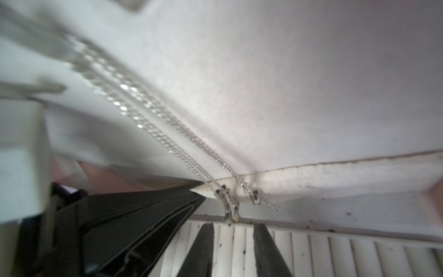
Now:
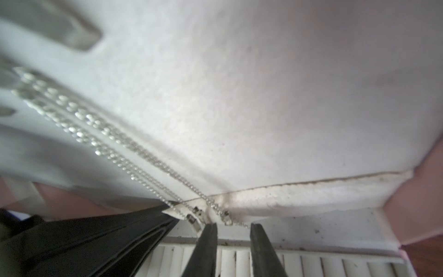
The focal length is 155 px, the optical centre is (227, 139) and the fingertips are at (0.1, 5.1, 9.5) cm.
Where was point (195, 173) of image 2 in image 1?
[225, 152]
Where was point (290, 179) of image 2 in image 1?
[326, 158]
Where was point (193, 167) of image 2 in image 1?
[225, 145]
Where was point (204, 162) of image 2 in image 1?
[237, 139]
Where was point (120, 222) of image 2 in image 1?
[154, 197]
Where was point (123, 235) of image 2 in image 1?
[157, 209]
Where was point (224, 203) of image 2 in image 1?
[252, 183]
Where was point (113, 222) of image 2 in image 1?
[148, 197]
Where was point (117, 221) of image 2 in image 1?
[152, 197]
